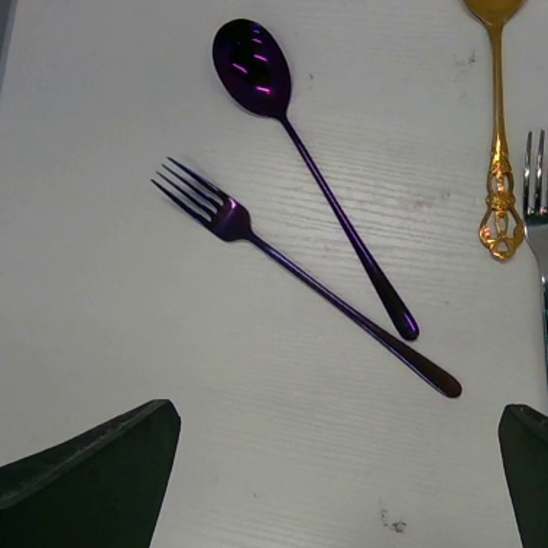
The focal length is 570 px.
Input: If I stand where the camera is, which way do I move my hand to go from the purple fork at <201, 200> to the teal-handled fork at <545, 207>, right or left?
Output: Right.
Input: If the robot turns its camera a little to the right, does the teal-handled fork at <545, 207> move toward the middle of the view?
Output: Yes.
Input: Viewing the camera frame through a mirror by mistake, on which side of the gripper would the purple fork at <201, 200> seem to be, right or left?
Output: Right.
